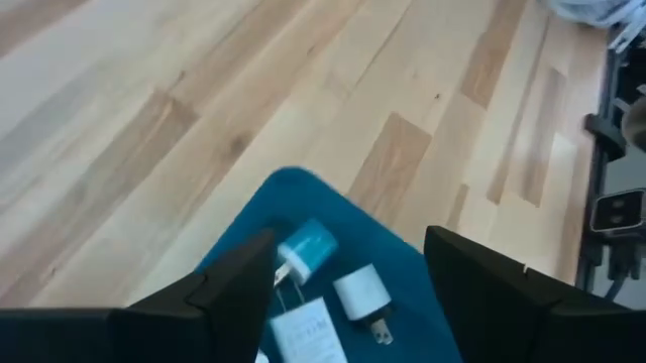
Measured left/right from the fingertips, the metal prong at [380, 331] sits 0.03 meters to the right.
Viewed through the wrist-mounted camera, the metal prong at [380, 331] is displaced vertically from the gripper's boresight by 0.12 meters down.
